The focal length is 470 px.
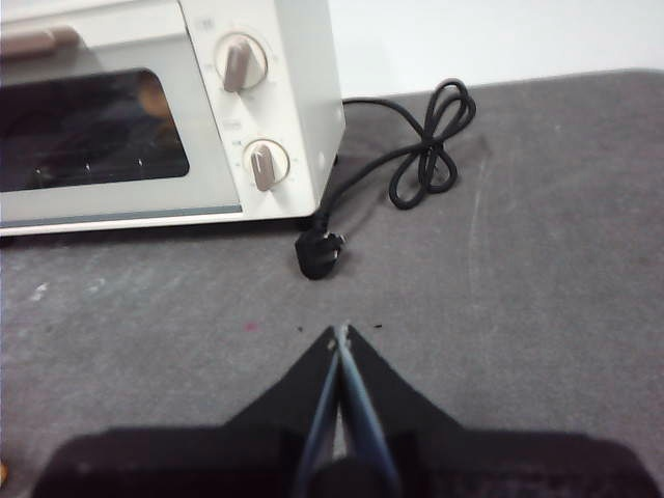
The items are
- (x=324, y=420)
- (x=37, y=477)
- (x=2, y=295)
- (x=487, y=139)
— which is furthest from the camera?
(x=487, y=139)

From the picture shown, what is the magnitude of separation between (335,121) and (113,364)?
31.1cm

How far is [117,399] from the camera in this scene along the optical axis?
28.4cm

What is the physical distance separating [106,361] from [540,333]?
0.914ft

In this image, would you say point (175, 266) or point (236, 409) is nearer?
point (236, 409)

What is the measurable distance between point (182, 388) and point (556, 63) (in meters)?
0.672

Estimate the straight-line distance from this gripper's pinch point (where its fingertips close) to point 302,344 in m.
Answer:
0.174

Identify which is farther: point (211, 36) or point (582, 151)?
point (582, 151)

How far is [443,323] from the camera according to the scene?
0.300m

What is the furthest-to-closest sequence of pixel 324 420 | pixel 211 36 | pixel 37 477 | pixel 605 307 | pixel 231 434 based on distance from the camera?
pixel 211 36
pixel 605 307
pixel 37 477
pixel 324 420
pixel 231 434

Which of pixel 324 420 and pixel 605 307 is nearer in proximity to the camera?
pixel 324 420

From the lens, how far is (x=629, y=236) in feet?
1.145

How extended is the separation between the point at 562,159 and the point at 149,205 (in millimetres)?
394

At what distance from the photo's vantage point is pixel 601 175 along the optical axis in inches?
16.89

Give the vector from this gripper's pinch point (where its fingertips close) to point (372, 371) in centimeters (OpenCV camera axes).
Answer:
(0.7, 0.1, -3.4)

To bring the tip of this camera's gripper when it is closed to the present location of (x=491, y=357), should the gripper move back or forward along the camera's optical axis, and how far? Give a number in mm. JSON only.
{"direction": "forward", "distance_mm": 138}

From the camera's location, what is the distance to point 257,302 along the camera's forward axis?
13.57 inches

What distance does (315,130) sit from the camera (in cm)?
39.5

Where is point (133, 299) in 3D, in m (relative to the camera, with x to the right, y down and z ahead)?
(-0.163, 0.041, 0.370)

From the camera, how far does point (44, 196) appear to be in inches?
16.22

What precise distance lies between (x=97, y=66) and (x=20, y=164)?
0.428ft

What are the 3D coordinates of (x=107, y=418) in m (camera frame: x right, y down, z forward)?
(-0.135, 0.100, 0.273)

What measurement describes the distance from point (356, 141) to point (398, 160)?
0.284 feet

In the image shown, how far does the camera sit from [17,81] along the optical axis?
35.1 cm

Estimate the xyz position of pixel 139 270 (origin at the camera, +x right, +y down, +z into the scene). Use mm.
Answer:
(-173, 20, 404)

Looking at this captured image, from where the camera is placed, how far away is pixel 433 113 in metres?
0.462

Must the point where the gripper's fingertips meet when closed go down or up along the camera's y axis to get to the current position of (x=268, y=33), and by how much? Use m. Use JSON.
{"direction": "up", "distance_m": 0.167}
